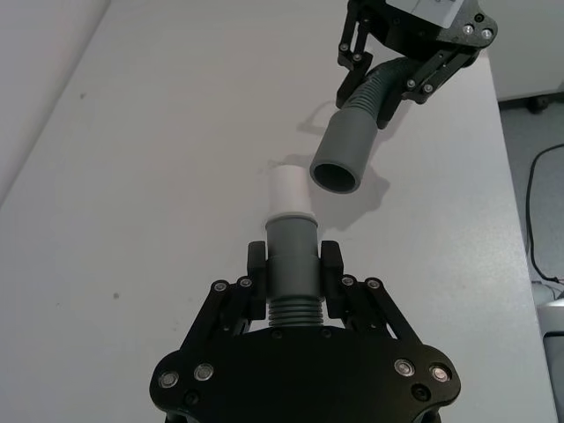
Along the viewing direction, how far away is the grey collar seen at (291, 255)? About 15.7 cm.
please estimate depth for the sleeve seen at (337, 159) About 17.4 cm.
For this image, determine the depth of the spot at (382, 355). About 10.8 cm.
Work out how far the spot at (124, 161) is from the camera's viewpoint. About 37.0 cm.
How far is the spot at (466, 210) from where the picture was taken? About 28.3 cm.
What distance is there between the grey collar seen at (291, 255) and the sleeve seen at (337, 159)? About 5.4 cm.
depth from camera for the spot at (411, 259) About 27.4 cm.
